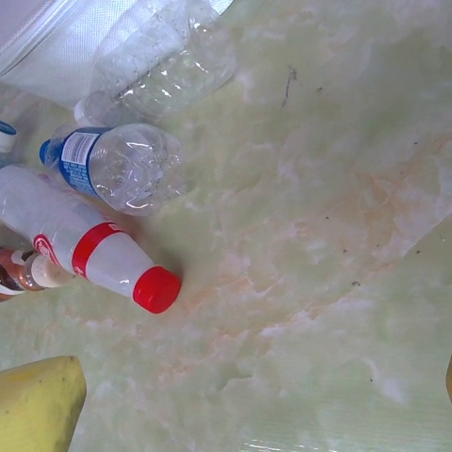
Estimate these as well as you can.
[INFO] the flat white box at (29, 38) L-R distance from jaws: 16 centimetres to the left
[INFO] the flat white box at (29, 38) vert. offset from the gripper axis, wrist cam: 9 centimetres up
